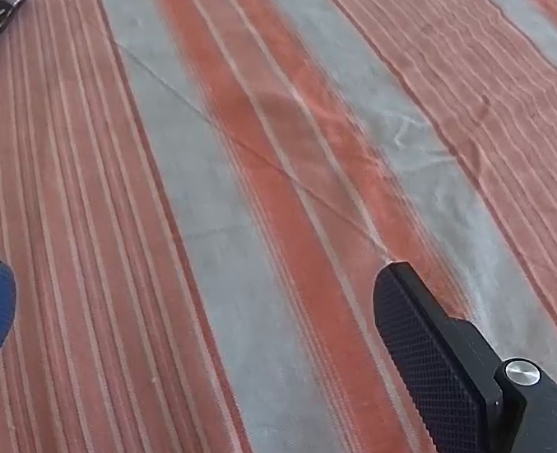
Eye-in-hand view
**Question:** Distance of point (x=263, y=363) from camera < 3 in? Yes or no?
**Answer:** No

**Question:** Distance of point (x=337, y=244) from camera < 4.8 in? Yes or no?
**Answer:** No

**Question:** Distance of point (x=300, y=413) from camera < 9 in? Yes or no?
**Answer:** Yes

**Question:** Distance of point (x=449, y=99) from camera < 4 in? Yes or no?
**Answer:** No

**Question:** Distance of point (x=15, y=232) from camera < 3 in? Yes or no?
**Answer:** No

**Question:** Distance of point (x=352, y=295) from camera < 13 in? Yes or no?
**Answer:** Yes

